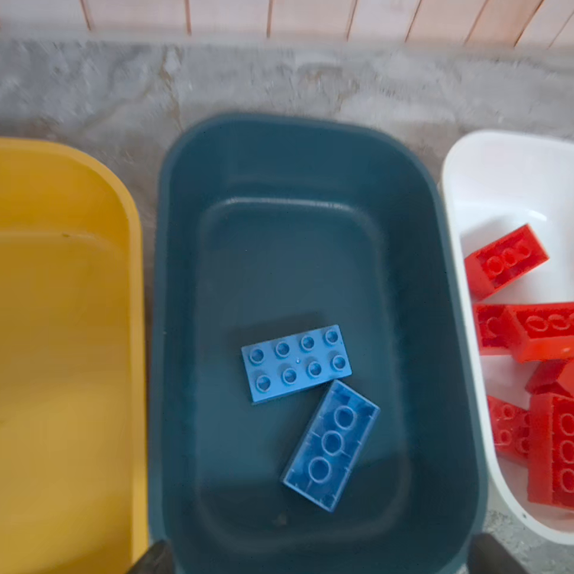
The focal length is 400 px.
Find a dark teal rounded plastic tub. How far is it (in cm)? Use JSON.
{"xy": [159, 335], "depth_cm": 18.6}
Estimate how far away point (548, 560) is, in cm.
27.2
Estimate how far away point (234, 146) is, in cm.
24.1
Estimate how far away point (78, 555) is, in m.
0.209
